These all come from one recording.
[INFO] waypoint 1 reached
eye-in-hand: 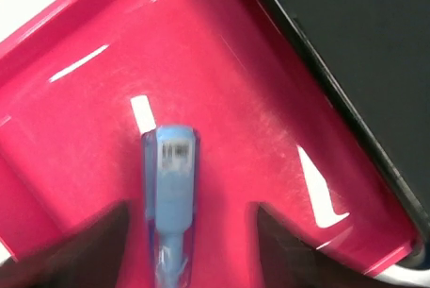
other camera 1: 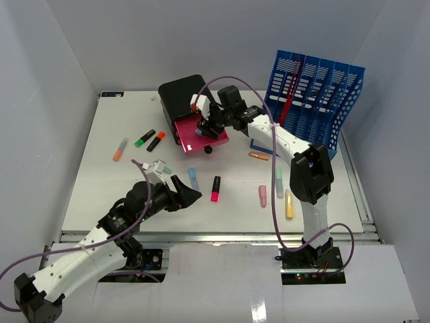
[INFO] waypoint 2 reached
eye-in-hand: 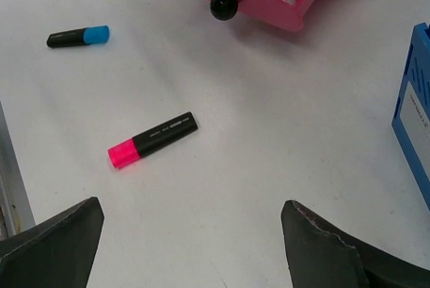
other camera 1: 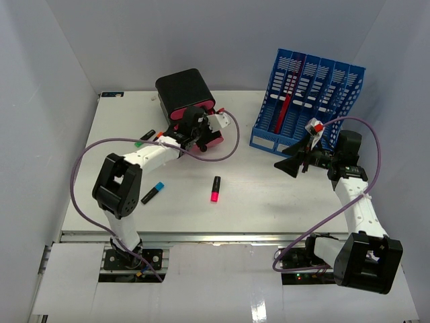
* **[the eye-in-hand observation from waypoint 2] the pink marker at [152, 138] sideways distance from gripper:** 5.5 cm to the left.
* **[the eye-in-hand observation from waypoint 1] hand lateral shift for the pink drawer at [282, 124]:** 4.2 cm to the right.
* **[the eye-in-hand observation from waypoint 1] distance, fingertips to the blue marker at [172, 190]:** 2.0 cm.
